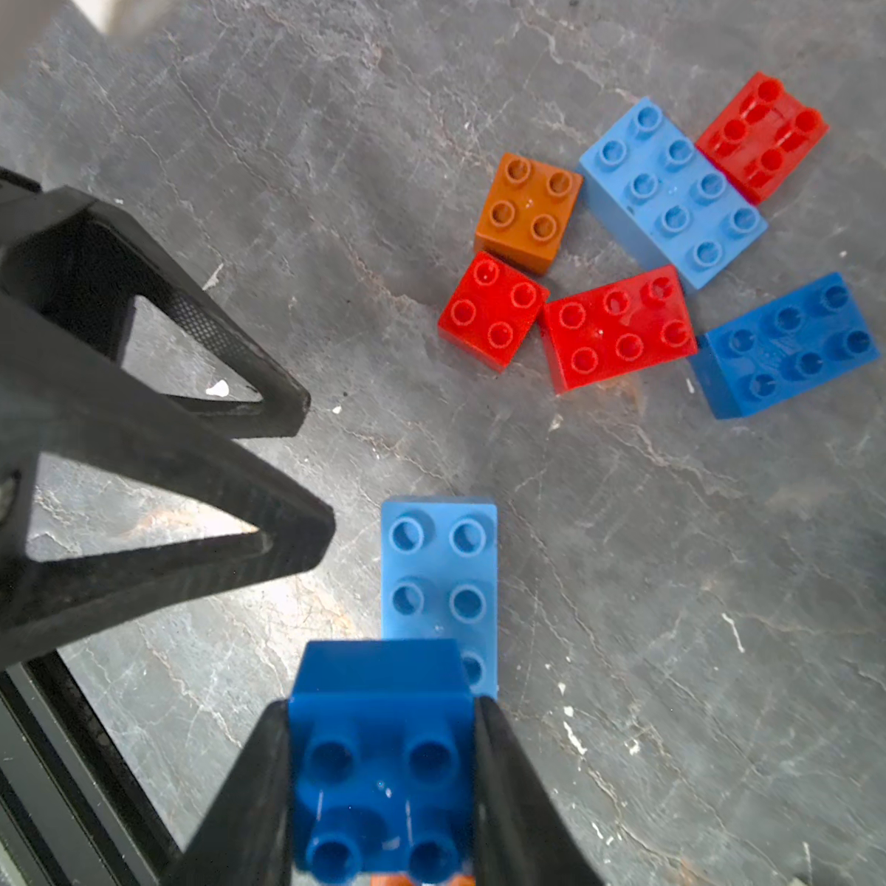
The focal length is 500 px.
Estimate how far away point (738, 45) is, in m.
0.196
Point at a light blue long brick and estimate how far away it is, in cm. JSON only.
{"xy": [439, 568], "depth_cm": 13.5}
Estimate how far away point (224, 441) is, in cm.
9.7
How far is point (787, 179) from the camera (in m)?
0.193
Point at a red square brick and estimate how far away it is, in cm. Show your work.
Pixel: (488, 309)
Edge pixels: (467, 350), (517, 270)
Span in pixels = sqrt((517 - 467)**2 + (350 - 270)**2) = 94 px
True span ~ 3.4 cm
Depth = focal length * true span / span in pixels = 500 * 3.4 / 94 = 18.1 cm
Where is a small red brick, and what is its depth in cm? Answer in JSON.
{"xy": [762, 133], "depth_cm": 17.9}
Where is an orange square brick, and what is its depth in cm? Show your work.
Pixel: (529, 212)
Edge pixels: (486, 199), (565, 227)
Span in pixels = sqrt((565 - 486)**2 + (227 - 199)**2) = 84 px
True span ~ 3.1 cm
Depth = focal length * true span / span in pixels = 500 * 3.1 / 84 = 18.5 cm
